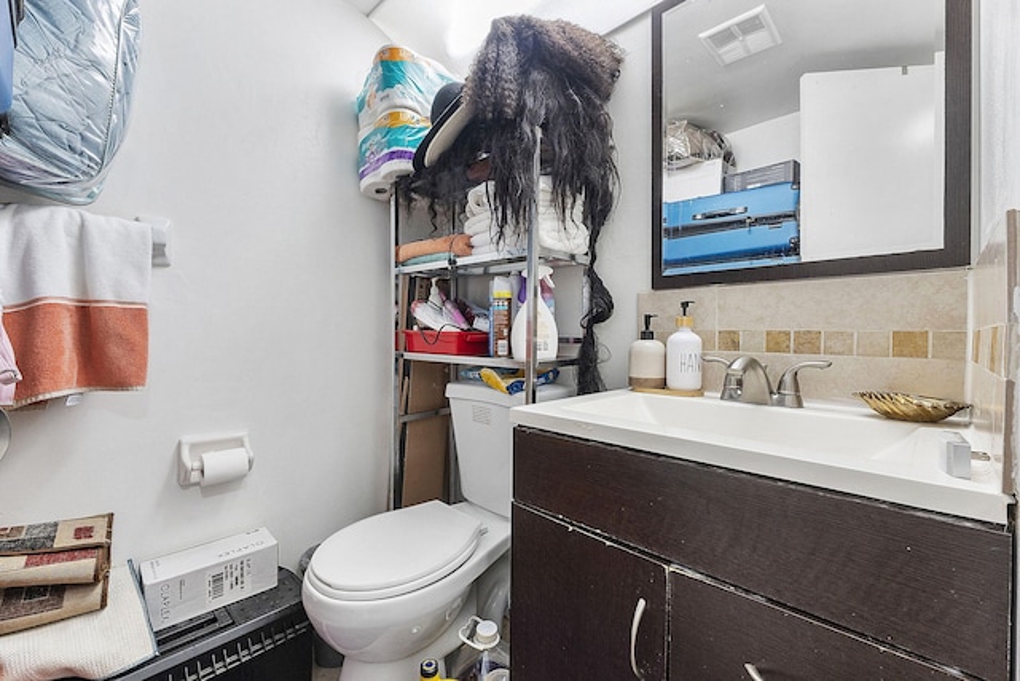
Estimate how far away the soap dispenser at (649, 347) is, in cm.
115.0
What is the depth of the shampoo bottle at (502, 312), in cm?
128.4
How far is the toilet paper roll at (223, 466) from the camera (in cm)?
124.4
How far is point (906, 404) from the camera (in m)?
0.778
